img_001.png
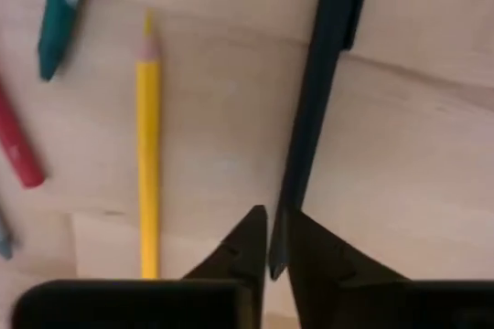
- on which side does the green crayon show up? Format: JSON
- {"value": "left"}
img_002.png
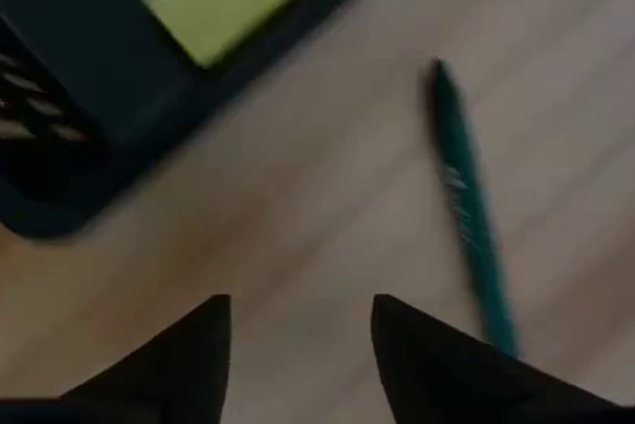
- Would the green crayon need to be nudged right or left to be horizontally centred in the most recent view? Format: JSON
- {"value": "left"}
